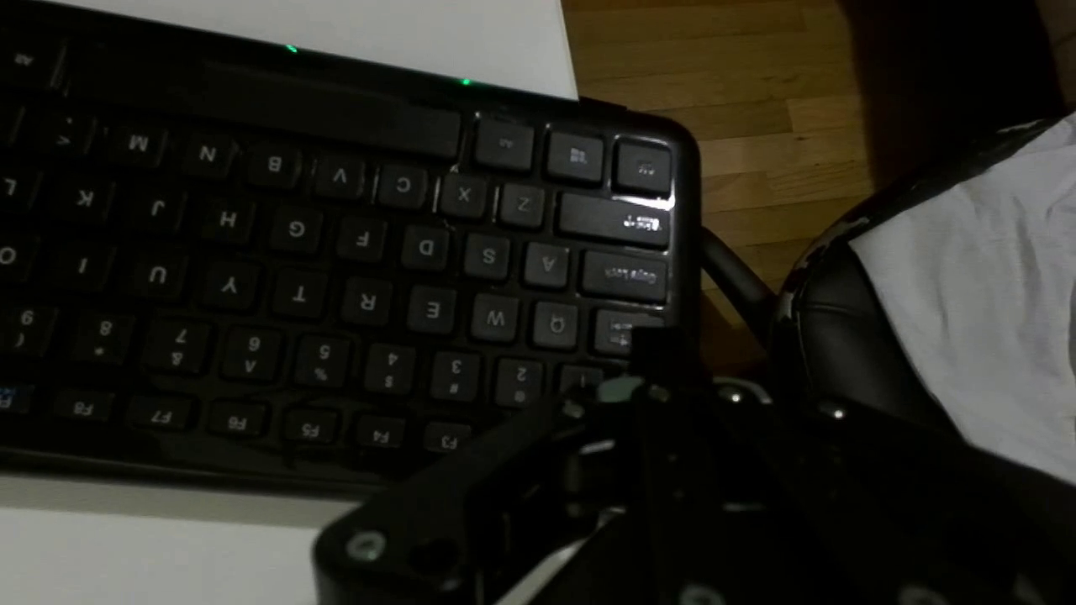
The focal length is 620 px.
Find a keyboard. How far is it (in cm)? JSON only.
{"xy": [341, 250], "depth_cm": 18.5}
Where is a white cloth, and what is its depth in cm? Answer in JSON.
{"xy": [969, 259], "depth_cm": 55.7}
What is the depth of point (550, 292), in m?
0.196
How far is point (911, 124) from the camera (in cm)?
112.3
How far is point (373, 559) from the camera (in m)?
0.083
